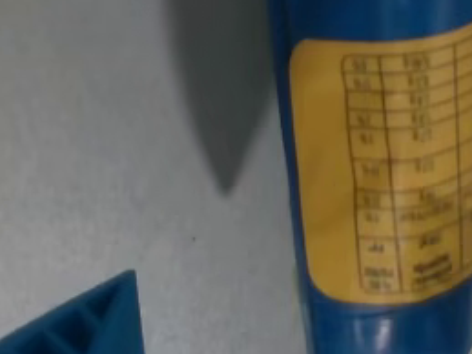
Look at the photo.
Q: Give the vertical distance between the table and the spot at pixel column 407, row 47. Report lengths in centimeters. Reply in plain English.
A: Relative to the table, the height of the spot at pixel column 407, row 47 is 3.4 cm.
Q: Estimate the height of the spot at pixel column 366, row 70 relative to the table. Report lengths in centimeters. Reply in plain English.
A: Relative to the table, the height of the spot at pixel column 366, row 70 is 3.3 cm.
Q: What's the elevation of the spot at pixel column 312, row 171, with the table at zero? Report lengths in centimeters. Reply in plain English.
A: Relative to the table, the height of the spot at pixel column 312, row 171 is 2.9 cm.
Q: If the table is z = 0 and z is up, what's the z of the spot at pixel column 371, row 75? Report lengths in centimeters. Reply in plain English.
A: Measured up from the table, the spot at pixel column 371, row 75 is at 3.3 cm.
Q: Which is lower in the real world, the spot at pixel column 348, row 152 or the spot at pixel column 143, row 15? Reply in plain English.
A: The one that's lower is the spot at pixel column 143, row 15.
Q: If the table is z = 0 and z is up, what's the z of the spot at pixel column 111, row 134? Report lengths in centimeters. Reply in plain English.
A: The spot at pixel column 111, row 134 is 0.0 cm above the table.
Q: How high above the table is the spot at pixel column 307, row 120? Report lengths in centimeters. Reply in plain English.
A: The spot at pixel column 307, row 120 is 2.8 cm above the table.
